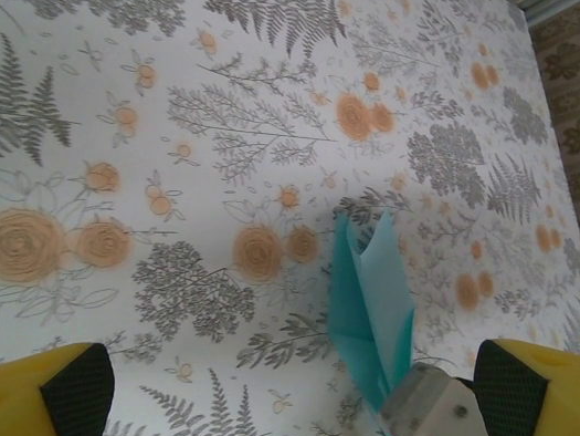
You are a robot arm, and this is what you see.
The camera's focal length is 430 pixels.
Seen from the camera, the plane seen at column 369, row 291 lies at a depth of 36cm.
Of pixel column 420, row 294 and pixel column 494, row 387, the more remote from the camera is pixel column 420, row 294.
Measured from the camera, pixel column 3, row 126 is 23cm away.
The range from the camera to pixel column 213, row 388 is 27cm.
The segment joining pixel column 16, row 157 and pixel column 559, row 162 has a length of 75cm.
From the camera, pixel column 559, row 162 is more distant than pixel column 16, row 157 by 46cm.
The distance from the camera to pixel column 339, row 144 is 39cm.
